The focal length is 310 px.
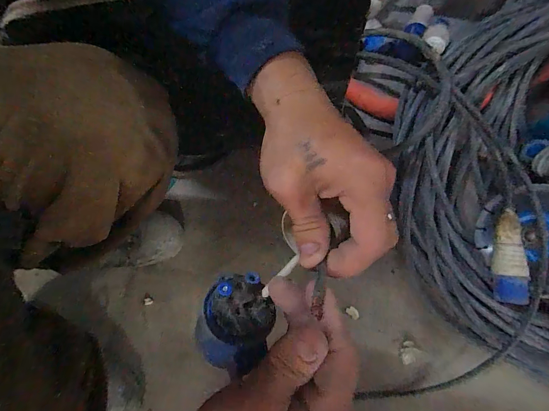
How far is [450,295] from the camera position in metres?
0.525

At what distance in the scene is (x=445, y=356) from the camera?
1.718 feet

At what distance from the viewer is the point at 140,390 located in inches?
19.01

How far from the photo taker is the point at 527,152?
1.621 feet

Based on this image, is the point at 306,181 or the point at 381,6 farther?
the point at 381,6

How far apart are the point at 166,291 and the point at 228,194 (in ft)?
0.717

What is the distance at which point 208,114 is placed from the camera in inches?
22.66

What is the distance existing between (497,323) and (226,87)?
0.596m

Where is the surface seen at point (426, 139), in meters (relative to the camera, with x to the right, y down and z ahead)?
(0.249, -0.109, 0.502)

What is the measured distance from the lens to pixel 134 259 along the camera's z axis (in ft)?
1.724

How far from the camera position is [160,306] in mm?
563

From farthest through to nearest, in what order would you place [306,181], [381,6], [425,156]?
1. [381,6]
2. [425,156]
3. [306,181]

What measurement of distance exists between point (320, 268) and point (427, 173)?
0.414 metres

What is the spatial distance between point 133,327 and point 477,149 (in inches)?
26.92

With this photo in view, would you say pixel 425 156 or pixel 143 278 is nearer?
pixel 425 156

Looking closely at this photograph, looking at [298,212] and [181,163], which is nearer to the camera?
[298,212]

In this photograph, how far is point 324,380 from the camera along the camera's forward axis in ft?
0.495

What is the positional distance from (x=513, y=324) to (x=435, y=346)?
124 millimetres

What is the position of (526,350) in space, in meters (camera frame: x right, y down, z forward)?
(0.394, 0.227, 0.479)

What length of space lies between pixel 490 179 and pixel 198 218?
546 mm

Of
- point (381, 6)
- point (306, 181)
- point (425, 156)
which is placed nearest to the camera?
point (306, 181)

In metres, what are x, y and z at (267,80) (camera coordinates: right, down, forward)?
(-0.005, -0.079, 0.193)

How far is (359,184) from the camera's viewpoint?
164 mm
